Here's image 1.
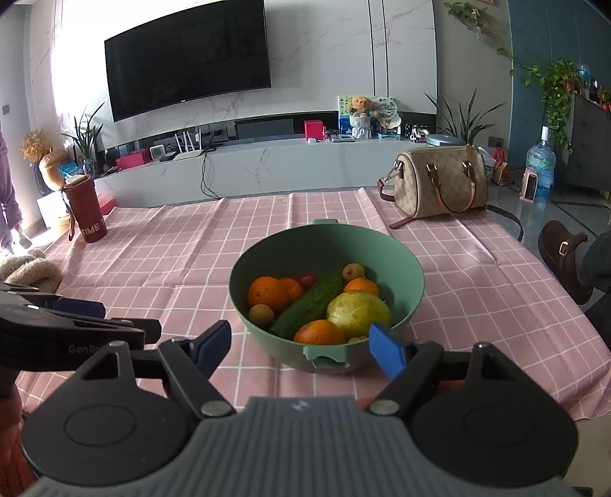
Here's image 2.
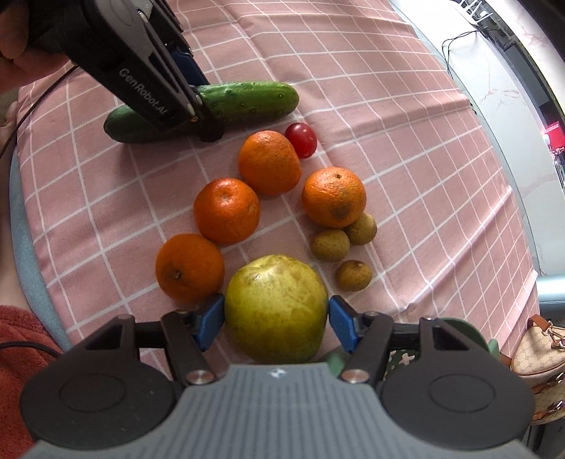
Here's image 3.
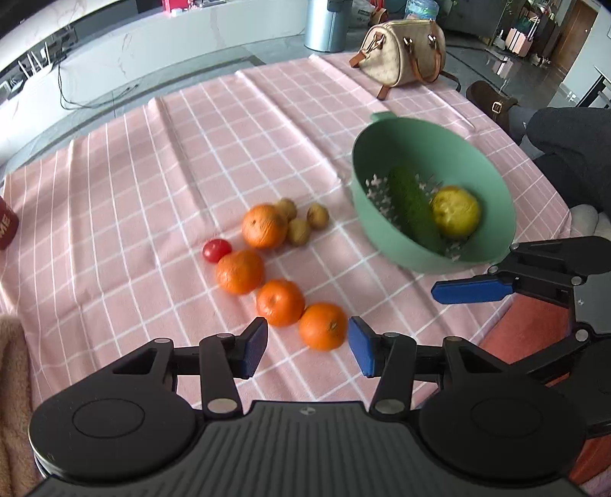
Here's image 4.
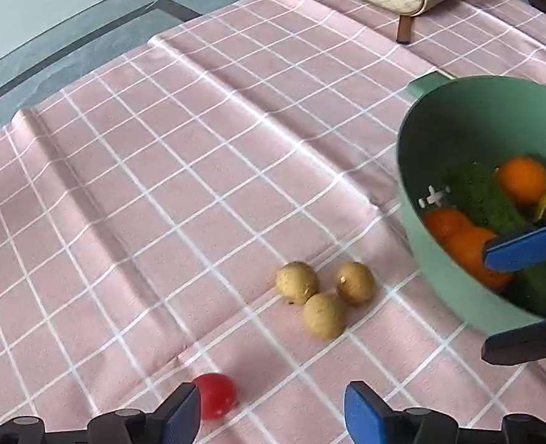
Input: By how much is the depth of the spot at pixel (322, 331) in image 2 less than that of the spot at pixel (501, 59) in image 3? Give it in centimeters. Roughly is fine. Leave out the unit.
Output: 191
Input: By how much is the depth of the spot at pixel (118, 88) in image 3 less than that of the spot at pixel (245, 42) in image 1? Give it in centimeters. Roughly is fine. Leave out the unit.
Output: 31
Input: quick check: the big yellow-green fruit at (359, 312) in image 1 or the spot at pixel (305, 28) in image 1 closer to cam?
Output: big yellow-green fruit at (359, 312) in image 1
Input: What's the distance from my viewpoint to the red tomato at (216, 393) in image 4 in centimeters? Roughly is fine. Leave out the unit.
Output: 24
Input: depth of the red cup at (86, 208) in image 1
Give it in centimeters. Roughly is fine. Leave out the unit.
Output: 52
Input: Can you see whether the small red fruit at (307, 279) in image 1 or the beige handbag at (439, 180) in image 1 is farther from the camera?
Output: beige handbag
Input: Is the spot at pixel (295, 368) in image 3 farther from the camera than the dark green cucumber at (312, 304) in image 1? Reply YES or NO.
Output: NO.
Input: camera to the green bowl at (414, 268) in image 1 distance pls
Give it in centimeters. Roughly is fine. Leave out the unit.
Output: 28
